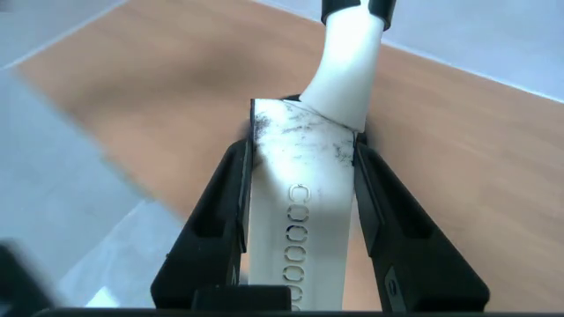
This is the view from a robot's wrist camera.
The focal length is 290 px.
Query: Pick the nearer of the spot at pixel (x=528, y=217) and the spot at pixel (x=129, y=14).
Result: The spot at pixel (x=528, y=217).
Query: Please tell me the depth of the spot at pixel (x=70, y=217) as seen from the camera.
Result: 1.114 m.
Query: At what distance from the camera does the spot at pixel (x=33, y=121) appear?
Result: 0.885 m.
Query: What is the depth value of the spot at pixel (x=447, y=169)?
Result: 0.503 m.
